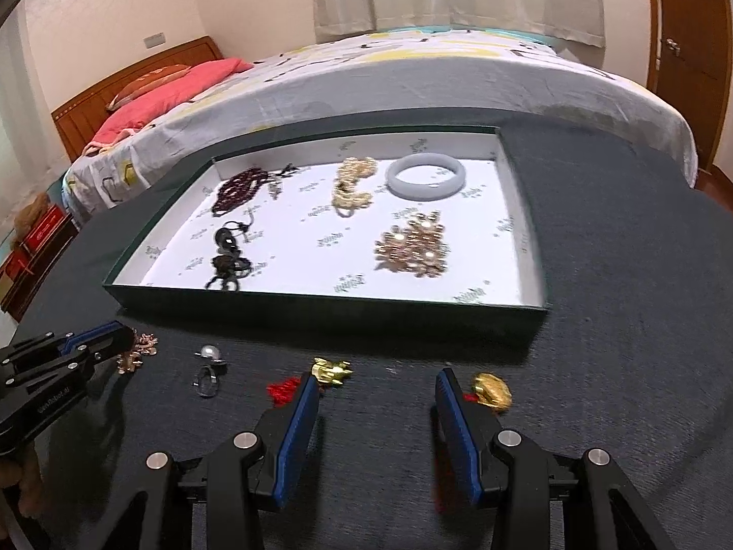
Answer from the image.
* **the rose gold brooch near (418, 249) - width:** 1.7 inches
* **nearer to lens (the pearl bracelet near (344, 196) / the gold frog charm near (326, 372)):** the gold frog charm
